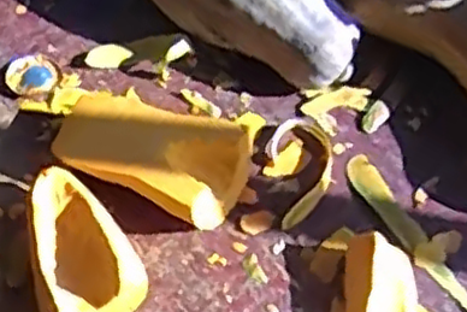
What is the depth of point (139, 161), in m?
0.84
